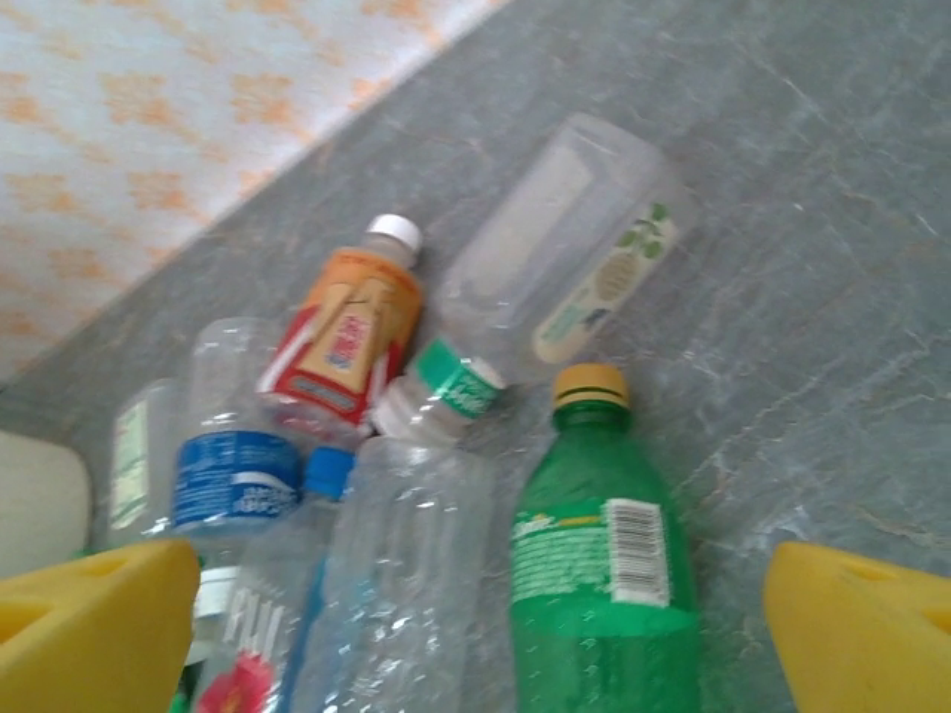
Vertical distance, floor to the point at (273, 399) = 6.9cm
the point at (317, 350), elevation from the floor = 6.1cm
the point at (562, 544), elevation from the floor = 5.8cm
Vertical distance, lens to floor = 23.0cm
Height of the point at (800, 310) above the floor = 0.0cm
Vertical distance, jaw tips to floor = 14.6cm
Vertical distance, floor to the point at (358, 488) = 5.7cm
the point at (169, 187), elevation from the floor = 3.2cm
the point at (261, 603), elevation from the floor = 5.4cm
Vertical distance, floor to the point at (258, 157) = 0.0cm
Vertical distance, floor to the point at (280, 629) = 5.2cm
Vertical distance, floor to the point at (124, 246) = 1.7cm
